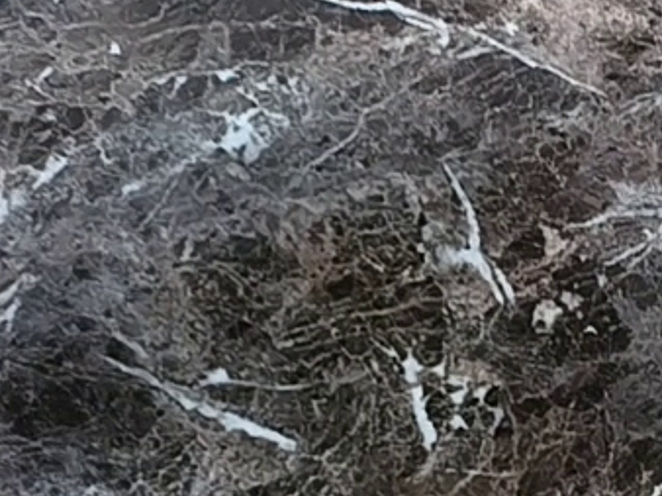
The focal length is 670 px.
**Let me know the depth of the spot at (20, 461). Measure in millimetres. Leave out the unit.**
243

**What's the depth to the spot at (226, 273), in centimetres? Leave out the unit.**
28.0

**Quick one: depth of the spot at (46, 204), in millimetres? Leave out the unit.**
284

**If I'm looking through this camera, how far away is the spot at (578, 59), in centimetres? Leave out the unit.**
34.3

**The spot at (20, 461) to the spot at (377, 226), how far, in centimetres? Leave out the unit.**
18.2

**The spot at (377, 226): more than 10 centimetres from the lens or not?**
Yes

